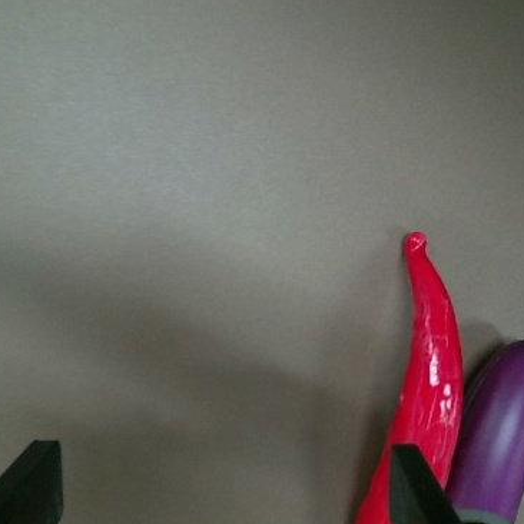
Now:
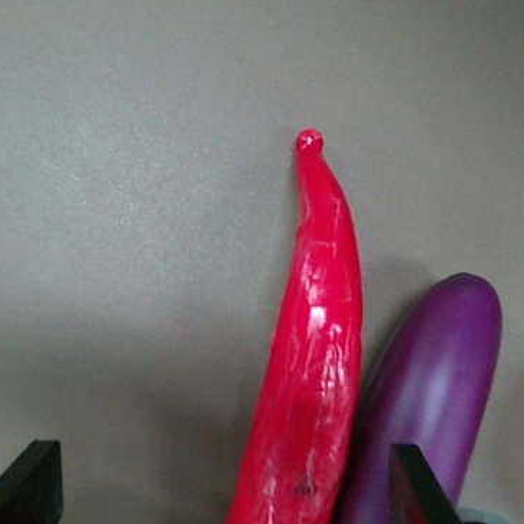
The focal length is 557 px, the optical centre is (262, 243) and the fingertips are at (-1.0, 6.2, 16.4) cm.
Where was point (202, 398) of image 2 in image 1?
[339, 429]
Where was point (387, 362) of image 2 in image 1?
[473, 407]
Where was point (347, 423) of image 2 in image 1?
[451, 456]
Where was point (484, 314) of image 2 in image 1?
out of view
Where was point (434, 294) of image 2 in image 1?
[507, 355]
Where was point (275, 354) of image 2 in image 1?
[402, 411]
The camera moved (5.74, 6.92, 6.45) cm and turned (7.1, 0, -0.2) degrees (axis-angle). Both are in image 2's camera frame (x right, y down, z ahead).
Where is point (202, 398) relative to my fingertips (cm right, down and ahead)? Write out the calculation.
In image 1: (339, 429)
Lens distortion: small
Without the rotation = (339, 429) rotated by (-7.1, 0, 0.2) degrees = (342, 510)
Parallax in x = 342 − 202 = 140 px
Pixels from centre = 342 − 262 = 80 px
Depth = (focal length × move right − pixels from centre × move ahead) ÷ parallax = (557 × 5.74 − 80 × 6.45) ÷ 140 = (3197.18 − 516) ÷ 140 = 2681.18 ÷ 140 = 19.2 cm
Right of the camera = (x − centre x) × depth ÷ focal length = (202 − 262) × 19.2 ÷ 557 = -2.1 cm
Down from the camera = (y − centre y) × depth ÷ focal length = (398 − 243) × 19.2 ÷ 557 = 5.3 cm
Offset = (right, down, depth) − fingertips = (-2.1, 5.3, 19.2) − (-1.0, 6.2, 16.4) = (-1.1, -0.9, 2.8) cm
Would the fingertips close on that exact spot? no
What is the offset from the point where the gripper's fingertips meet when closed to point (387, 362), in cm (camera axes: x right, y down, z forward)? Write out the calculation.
In image 1: (473, 407)
Lens distortion: small
Without the rotation = (473, 407) rotated by (-7.1, 0, 0.2) degrees = (482, 486)
Parallax in y = 486 − 362 = 124 px
Pixels from centre = 486 − 243 = 243 px
Depth = (focal length × move down − pixels from centre × move ahead) ÷ parallax = (557 × 6.92 − 243 × 6.45) ÷ 124 = (3854.44 − 1567.35) ÷ 124 = 2287.09 ÷ 124 = 18.4 cm
Right of the camera = (x − centre x) × depth ÷ focal length = (387 − 262) × 18.4 ÷ 557 = 4.1 cm
Down from the camera = (y − centre y) × depth ÷ focal length = (362 − 243) × 18.4 ÷ 557 = 3.9 cm
Offset = (right, down, depth) − fingertips = (4.1, 3.9, 18.4) − (-1.0, 6.2, 16.4) = (5.1, -2.3, 2.0) cm
Would the fingertips close on that exact spot? no
